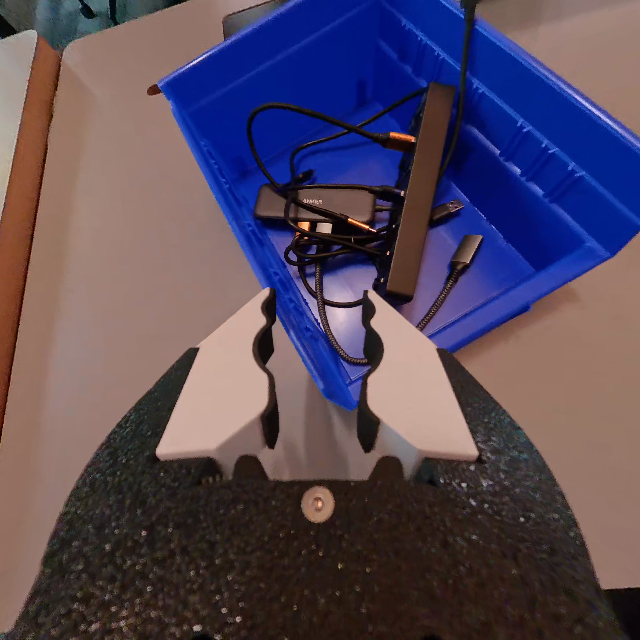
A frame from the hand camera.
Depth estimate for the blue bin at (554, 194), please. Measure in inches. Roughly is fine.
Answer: It's about 7 inches away.
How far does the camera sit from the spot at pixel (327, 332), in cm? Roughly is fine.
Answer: Around 24 centimeters.
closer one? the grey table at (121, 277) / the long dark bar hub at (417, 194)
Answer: I'd say the long dark bar hub.
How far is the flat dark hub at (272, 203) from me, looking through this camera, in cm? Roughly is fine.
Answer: That's 27 centimeters.
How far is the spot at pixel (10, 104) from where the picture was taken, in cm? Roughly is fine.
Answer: The spot at pixel (10, 104) sits about 37 centimeters away.
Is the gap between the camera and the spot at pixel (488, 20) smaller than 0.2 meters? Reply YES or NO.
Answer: NO
